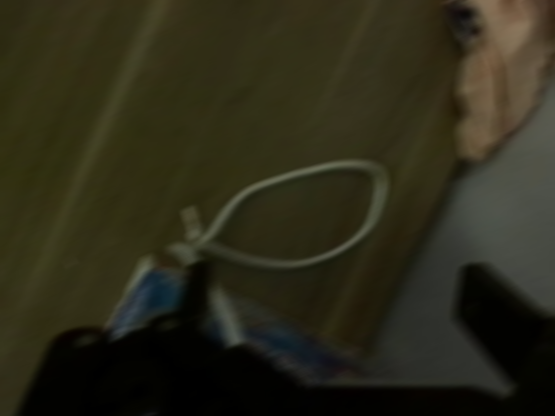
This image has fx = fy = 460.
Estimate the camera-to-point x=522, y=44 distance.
40.5cm
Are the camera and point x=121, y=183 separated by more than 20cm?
Yes
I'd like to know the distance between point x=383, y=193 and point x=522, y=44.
16.8cm
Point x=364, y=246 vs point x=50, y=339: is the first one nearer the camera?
No
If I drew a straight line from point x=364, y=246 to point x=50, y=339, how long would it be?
29.5cm
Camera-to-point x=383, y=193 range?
44.8cm
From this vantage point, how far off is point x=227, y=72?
38.3cm
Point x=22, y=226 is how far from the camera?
35.0cm
